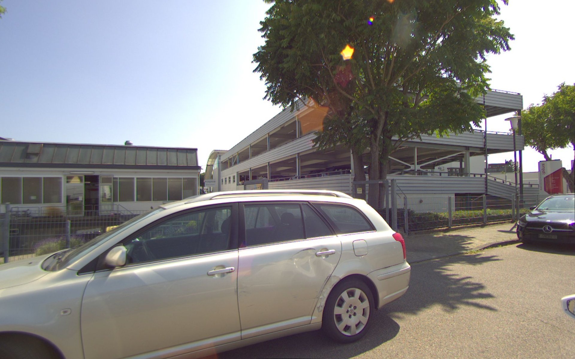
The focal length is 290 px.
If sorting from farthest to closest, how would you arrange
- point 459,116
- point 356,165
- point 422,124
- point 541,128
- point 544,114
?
point 541,128, point 544,114, point 356,165, point 422,124, point 459,116

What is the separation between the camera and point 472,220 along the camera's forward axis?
454 inches

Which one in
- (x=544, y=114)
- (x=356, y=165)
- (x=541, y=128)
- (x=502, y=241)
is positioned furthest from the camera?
(x=541, y=128)

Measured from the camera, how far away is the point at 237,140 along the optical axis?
4547 centimetres

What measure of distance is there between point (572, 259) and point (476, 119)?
622 centimetres

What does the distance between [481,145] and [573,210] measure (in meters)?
15.3

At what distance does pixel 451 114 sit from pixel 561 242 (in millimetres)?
4956

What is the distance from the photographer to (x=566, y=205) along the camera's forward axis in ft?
27.7

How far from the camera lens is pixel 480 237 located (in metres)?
8.56

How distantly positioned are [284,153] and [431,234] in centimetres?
1903

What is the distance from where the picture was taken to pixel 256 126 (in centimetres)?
3537

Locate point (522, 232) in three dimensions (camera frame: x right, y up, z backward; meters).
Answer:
(6.46, -1.37, -8.18)

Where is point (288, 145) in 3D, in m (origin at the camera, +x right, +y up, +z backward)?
(-0.14, 3.05, -25.77)

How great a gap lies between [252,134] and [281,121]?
10.2 meters

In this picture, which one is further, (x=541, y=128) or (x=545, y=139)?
(x=541, y=128)

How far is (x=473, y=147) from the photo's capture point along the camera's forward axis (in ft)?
68.8

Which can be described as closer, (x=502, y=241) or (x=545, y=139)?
(x=502, y=241)

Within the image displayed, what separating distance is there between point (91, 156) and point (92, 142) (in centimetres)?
144

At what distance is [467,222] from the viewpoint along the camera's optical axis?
1139 centimetres

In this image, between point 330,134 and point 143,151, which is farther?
point 143,151

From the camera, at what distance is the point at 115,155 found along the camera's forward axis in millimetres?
24985

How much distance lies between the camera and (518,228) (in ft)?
25.6

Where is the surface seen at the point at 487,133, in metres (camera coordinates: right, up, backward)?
(14.27, 3.34, -21.27)
